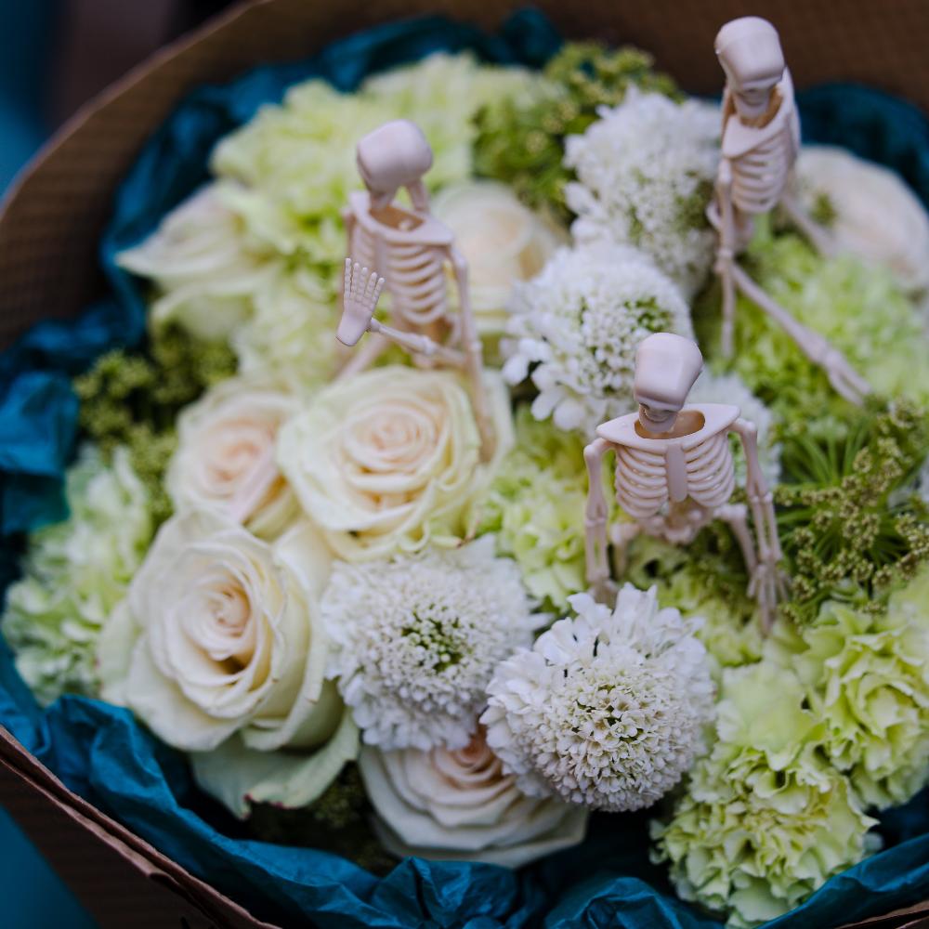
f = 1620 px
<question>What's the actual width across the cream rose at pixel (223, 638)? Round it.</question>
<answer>The real width of the cream rose at pixel (223, 638) is roughly 6 centimetres.</answer>
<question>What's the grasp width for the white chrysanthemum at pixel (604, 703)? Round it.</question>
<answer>The width across the white chrysanthemum at pixel (604, 703) works out to 5 centimetres.</answer>
